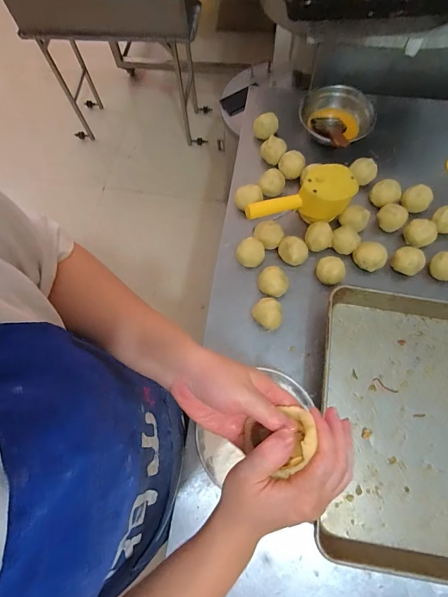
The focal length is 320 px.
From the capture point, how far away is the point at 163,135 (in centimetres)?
173.3

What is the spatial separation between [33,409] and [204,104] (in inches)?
77.66

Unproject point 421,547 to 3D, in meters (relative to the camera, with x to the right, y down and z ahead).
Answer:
(0.288, 0.362, 0.467)

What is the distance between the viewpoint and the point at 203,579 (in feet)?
0.90

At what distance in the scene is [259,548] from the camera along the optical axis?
1.655 feet

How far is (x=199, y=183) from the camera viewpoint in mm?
1701

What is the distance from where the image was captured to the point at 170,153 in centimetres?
171.9

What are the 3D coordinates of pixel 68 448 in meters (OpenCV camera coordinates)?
(-0.094, 0.090, 0.192)

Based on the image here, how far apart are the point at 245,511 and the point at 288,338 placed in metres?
0.36

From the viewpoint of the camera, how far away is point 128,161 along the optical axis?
1.75 m

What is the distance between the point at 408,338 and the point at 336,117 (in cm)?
52.0

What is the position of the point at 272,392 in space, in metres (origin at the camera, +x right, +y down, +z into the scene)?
(0.046, 0.089, 0.305)

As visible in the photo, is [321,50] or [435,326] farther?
[321,50]

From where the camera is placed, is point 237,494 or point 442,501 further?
point 442,501

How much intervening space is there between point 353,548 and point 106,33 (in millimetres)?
1720

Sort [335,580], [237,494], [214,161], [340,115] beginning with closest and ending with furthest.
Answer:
1. [237,494]
2. [335,580]
3. [340,115]
4. [214,161]

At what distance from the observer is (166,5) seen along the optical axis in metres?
1.10

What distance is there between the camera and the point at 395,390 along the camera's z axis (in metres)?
0.54

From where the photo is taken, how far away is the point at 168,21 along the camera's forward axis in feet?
3.80

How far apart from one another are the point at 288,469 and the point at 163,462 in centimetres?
19.5

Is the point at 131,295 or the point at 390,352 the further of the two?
the point at 390,352

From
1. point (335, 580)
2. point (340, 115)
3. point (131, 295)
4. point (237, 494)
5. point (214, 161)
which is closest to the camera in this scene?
point (237, 494)

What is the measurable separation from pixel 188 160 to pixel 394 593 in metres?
1.77
